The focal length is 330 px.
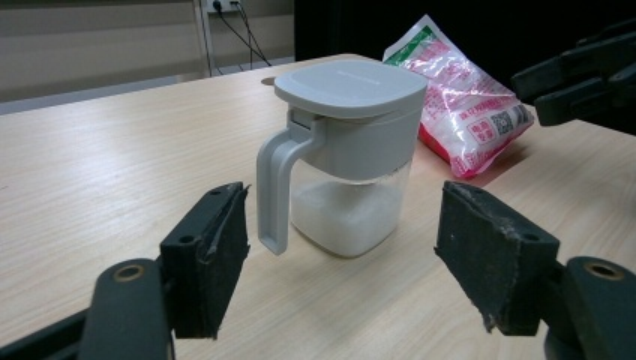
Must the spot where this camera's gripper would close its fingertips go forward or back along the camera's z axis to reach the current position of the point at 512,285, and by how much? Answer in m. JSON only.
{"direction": "back", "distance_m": 0.045}

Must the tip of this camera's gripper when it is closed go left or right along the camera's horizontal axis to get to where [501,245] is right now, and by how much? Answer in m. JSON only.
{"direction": "right", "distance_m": 0.031}

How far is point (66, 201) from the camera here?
0.266 meters

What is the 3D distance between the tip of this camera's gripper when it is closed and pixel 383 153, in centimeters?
7.6

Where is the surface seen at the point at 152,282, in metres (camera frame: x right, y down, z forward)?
(-0.032, 0.020, 0.062)

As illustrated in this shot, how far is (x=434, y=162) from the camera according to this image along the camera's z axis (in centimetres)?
33.8

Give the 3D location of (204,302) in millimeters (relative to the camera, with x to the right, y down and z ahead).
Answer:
(-25, 26, 70)

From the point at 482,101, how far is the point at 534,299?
0.305 metres

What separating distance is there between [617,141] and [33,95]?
1.840m

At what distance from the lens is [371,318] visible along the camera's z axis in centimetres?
18.9

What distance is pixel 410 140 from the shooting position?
7.62 inches

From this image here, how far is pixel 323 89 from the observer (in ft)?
0.577

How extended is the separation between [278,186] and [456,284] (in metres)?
0.134

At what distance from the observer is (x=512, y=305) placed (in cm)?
6.9

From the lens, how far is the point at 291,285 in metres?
0.207

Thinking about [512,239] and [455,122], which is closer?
[512,239]

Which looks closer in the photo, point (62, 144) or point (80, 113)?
point (62, 144)

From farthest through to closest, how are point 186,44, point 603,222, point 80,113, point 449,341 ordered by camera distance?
point 186,44 → point 80,113 → point 603,222 → point 449,341

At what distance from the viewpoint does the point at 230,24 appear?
157.9 cm

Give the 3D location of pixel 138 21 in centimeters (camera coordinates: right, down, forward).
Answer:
(-76.7, -67.6, 137.7)

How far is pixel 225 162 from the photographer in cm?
32.7

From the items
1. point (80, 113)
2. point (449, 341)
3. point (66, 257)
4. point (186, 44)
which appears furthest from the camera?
point (186, 44)

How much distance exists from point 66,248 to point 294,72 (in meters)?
0.199

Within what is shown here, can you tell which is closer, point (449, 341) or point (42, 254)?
point (449, 341)

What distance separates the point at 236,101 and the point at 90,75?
4.337 ft

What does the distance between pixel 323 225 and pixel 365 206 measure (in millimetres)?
33

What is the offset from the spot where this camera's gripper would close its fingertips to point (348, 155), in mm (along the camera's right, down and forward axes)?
(7, -21, 64)
